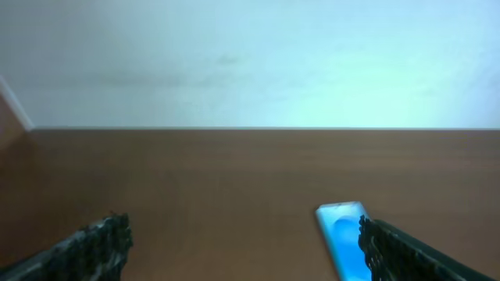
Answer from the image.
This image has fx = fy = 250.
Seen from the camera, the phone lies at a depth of 41 centimeters.
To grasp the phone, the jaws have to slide right.
